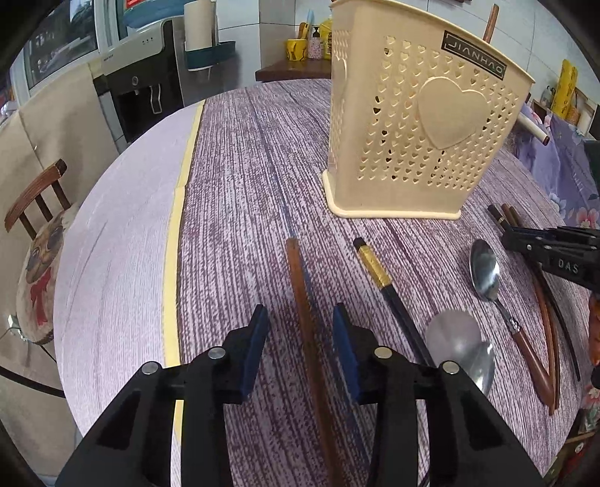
**Let me check the distance from point (224, 153) to point (333, 201).
[A] 297 mm
[B] 141 mm**
B

**Point (379, 217) and point (372, 284): distance?
[A] 61 mm
[B] 6 mm
[C] 13 mm
[D] 28 mm**
A

**How far is point (372, 284) from where the picture was taken?
[A] 310 mm
[B] 142 mm**
B

